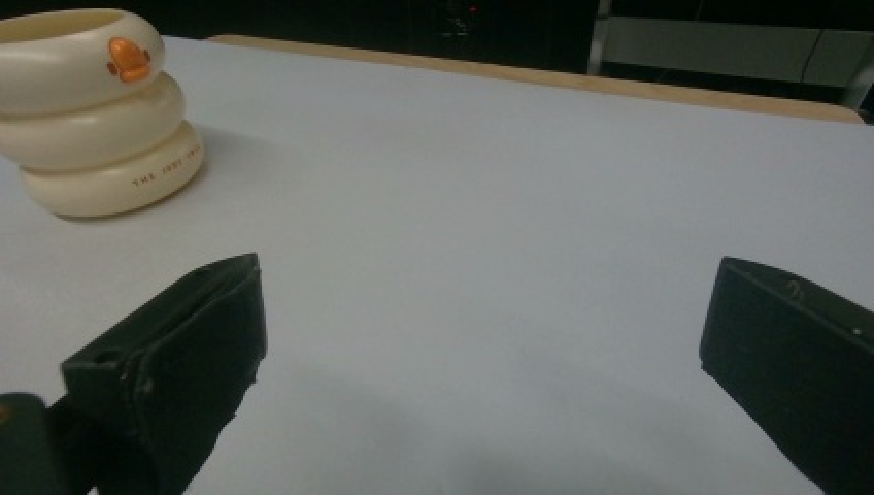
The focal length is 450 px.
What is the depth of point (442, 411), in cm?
16.5
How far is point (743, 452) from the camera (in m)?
0.148
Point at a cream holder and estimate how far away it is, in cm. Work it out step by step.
Location: (83, 139)
Edge pixels: (88, 108), (102, 164)
Size in the image = sqrt((102 - 88)^2 + (164 - 108)^2) = 58 px
Actual size: about 3.0 cm
Depth = focal length * actual size / size in the image = 450 * 3.0 / 58 = 23.3 cm
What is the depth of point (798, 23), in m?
1.402
